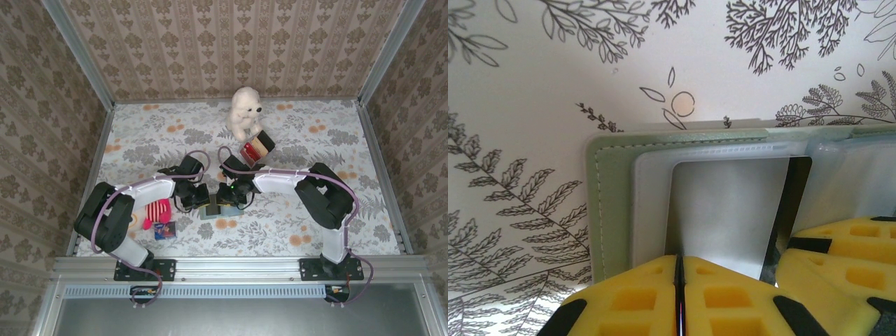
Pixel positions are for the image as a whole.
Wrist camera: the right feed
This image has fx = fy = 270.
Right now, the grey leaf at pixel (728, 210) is 26 millimeters from the gripper tips.
